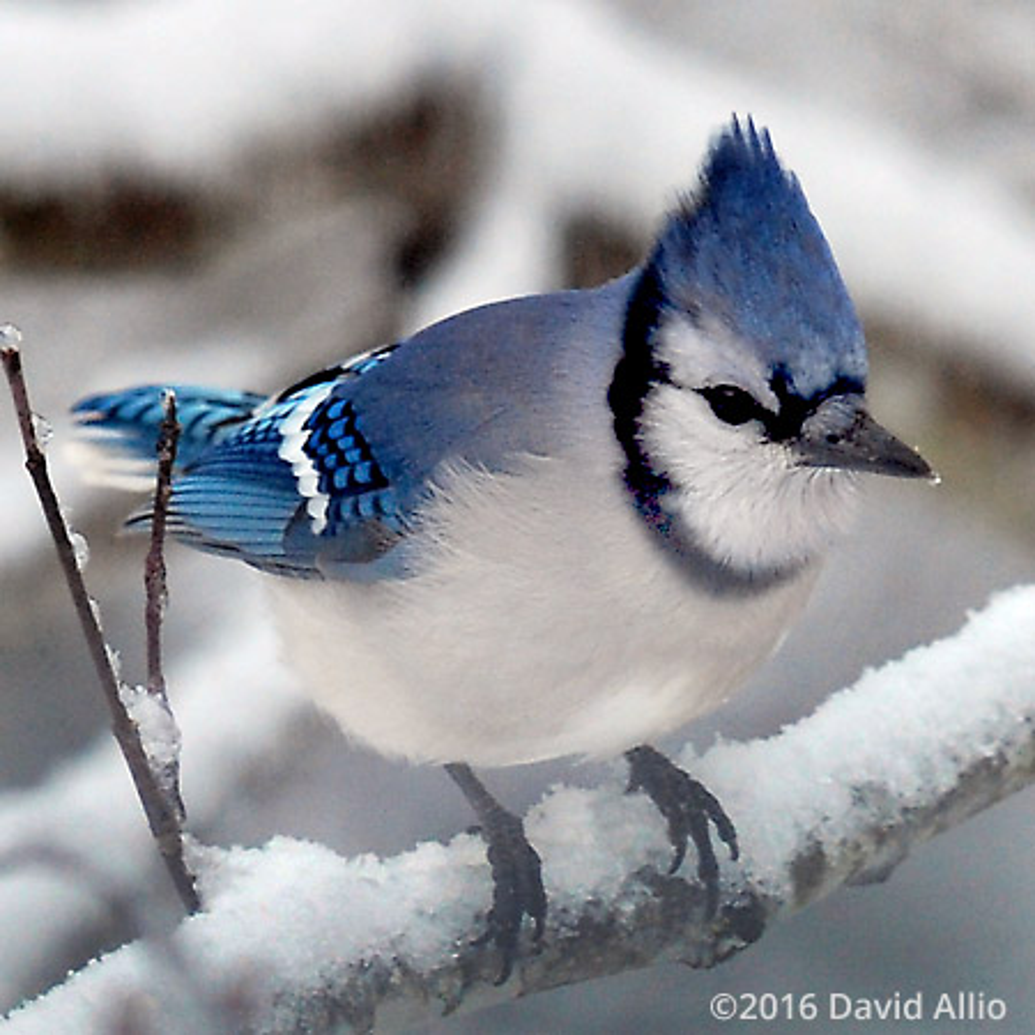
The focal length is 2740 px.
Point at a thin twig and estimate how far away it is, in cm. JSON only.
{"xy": [159, 596], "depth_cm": 41.4}
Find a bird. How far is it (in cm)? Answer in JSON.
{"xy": [550, 509], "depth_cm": 45.8}
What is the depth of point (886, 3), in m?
0.66
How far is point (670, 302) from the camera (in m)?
0.43
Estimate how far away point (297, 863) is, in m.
0.45
